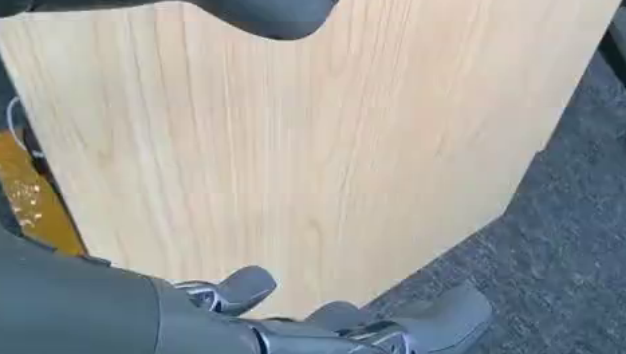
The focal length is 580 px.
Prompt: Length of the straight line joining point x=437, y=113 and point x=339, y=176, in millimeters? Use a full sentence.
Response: Point x=437, y=113 and point x=339, y=176 are 113 millimeters apart.

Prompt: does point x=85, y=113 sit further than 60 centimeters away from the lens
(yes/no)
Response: no

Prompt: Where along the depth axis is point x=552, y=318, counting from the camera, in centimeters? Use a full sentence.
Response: The camera is separated from point x=552, y=318 by 83.7 centimeters.

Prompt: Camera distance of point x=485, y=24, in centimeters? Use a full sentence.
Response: Measured from the camera, point x=485, y=24 is 48.0 centimeters away.

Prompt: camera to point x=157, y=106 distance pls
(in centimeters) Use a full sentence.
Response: The z-distance from the camera to point x=157, y=106 is 33.0 centimeters.

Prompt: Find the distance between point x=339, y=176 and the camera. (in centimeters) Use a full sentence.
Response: Looking through the camera, point x=339, y=176 is about 51.2 centimeters away.

